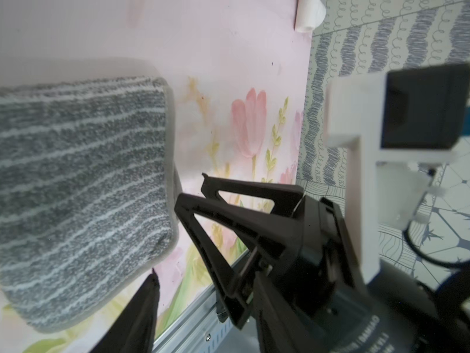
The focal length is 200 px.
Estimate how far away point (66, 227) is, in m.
0.120
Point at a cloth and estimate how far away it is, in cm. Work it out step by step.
Location: (54, 158)
Endpoints: (47, 85), (65, 328)
Span in pixels = sqrt((65 - 47)**2 + (328 - 85)**2) = 244 px
Physical span ~ 14.1 cm
Depth = focal length * physical span / span in pixels = 200 * 14.1 / 244 = 11.6 cm
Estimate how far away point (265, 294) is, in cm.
7.9
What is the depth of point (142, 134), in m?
0.147
